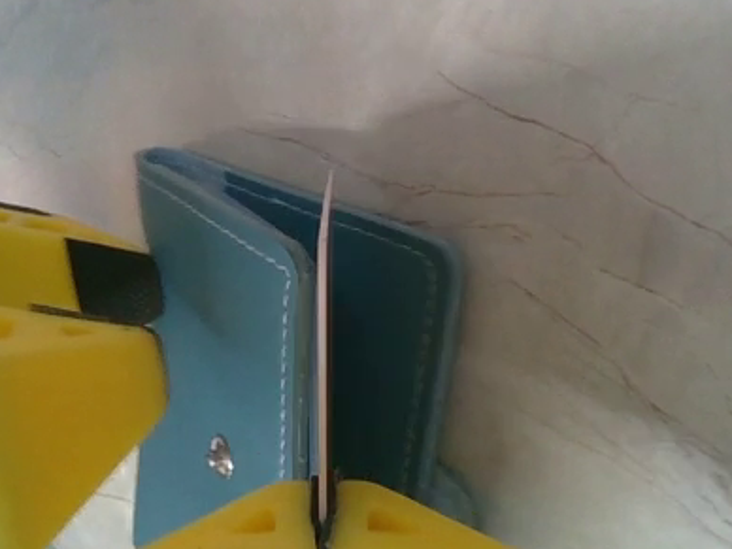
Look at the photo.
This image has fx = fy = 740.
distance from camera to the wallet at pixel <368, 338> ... 13.4 cm
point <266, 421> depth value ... 13.0 cm
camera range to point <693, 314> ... 10.0 cm
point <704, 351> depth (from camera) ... 10.0 cm
